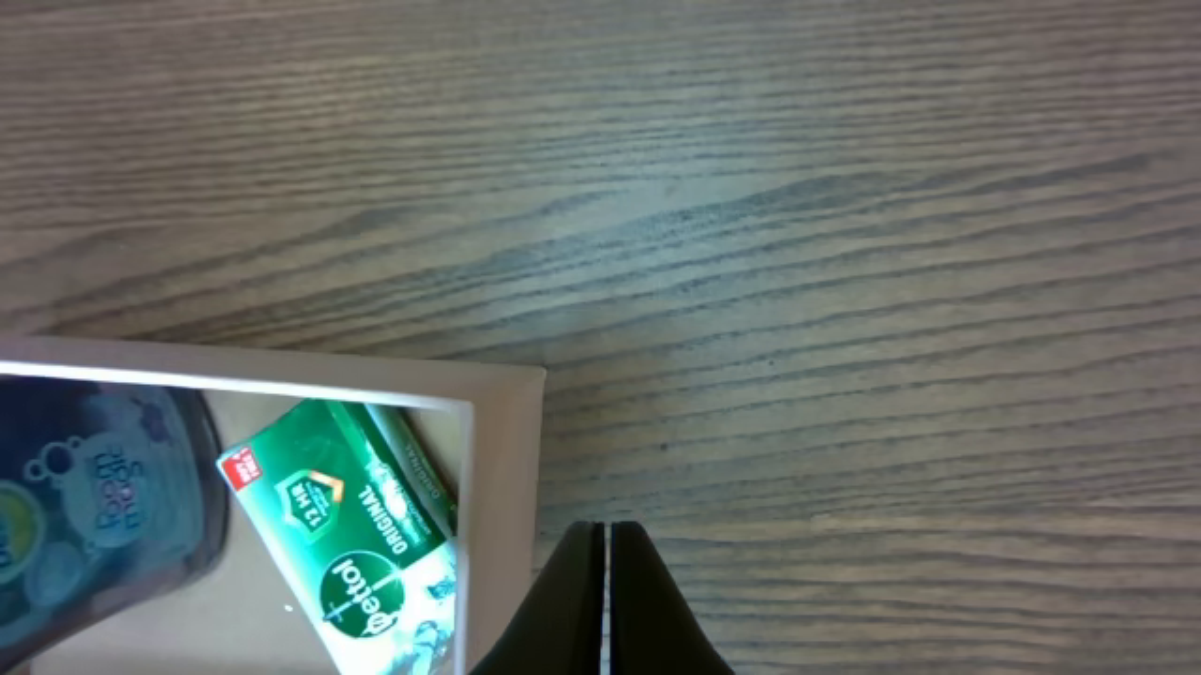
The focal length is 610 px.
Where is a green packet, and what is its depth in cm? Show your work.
Position in the image: (340, 490)
Endpoints: (290, 583), (446, 490)
Size in pixels = sqrt((446 - 290)^2 + (583 - 490)^2) = 182 px
Real size: about 5.3 cm
Depth = focal length * real size / size in pixels = 610 * 5.3 / 182 = 17.8 cm
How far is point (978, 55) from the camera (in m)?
0.209
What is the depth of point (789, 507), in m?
0.212
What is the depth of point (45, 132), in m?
0.221
